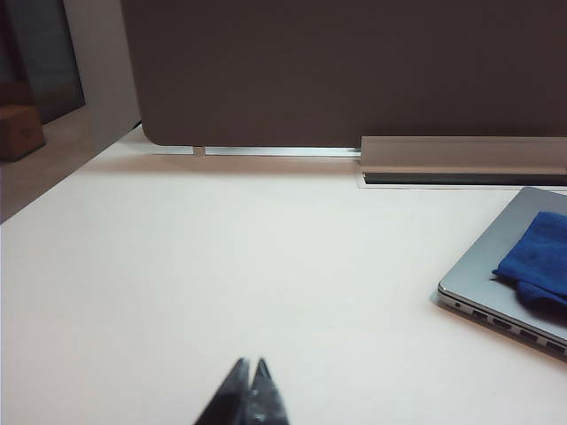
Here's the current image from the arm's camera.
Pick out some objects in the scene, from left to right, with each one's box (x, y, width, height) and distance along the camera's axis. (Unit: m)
cardboard box: [0, 104, 45, 57]; 2.873 m
silver laptop: [438, 188, 129, 167]; 0.391 m
blue cloth: [493, 212, 74, 99]; 0.403 m

